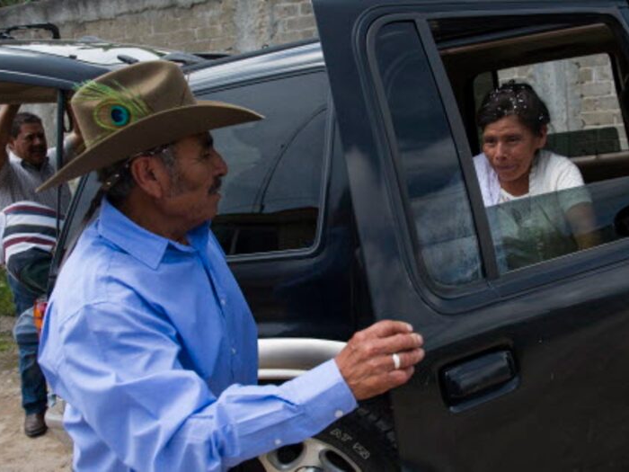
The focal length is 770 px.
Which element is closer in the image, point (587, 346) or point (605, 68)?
point (587, 346)

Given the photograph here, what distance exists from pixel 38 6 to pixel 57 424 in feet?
21.9

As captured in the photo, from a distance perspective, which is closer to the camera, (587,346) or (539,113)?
(587,346)

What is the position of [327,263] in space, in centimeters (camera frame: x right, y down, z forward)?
(4, 8, 227)

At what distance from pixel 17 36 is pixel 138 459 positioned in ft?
25.5

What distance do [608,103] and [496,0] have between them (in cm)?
415

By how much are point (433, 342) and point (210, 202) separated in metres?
0.58

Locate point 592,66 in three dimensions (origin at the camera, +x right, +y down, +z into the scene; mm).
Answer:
(1458, -886, 3994)

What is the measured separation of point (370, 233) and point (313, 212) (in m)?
0.66

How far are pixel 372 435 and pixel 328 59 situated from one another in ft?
3.41

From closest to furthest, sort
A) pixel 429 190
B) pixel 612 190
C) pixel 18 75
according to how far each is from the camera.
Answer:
1. pixel 429 190
2. pixel 612 190
3. pixel 18 75

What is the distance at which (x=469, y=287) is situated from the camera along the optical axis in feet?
5.94

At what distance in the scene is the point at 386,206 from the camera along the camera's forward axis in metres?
1.72

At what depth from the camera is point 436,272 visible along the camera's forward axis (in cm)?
177

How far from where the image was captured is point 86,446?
155cm

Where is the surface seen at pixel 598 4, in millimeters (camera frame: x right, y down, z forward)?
(806, -654, 2158)

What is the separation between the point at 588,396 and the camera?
1.89 metres

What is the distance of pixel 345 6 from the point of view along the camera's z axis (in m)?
1.77

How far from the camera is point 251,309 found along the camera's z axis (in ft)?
8.04

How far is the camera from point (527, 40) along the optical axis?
269cm

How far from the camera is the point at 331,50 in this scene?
173 cm

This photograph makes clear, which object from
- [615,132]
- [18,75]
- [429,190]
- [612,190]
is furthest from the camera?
[615,132]

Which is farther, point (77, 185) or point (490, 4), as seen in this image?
point (77, 185)
